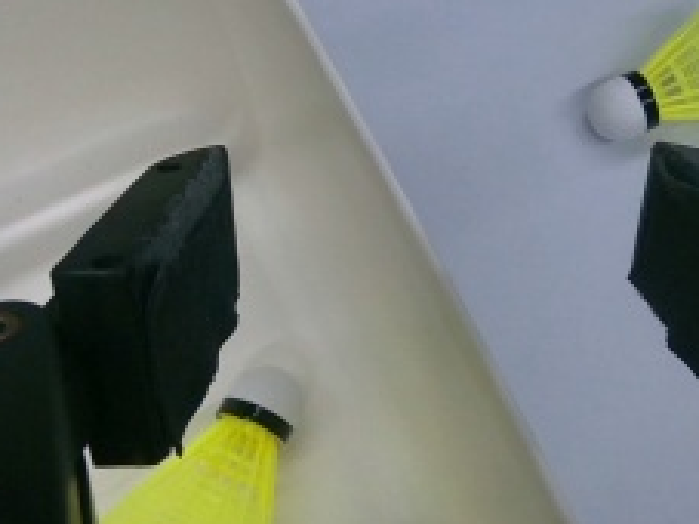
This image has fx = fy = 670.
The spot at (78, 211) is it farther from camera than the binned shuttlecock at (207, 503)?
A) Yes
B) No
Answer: A)
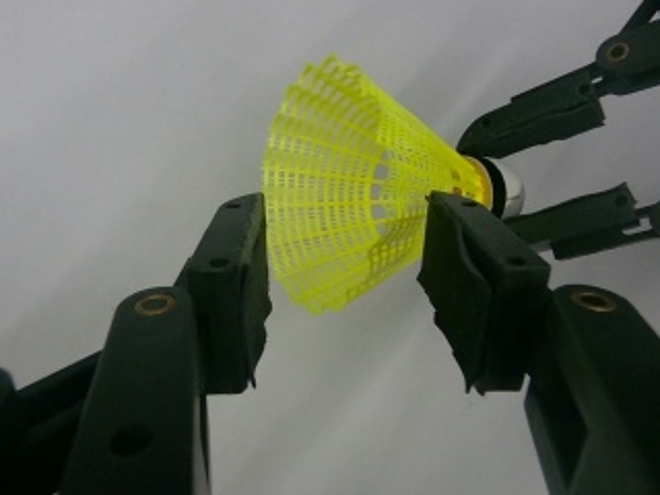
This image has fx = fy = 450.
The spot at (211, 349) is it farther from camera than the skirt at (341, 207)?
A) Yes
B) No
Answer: B)
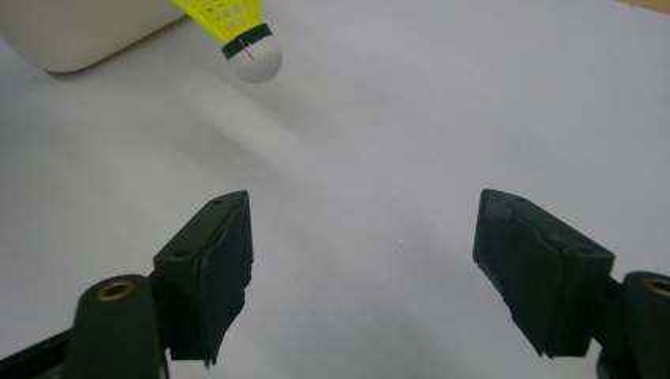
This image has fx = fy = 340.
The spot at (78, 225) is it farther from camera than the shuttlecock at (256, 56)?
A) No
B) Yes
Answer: B)
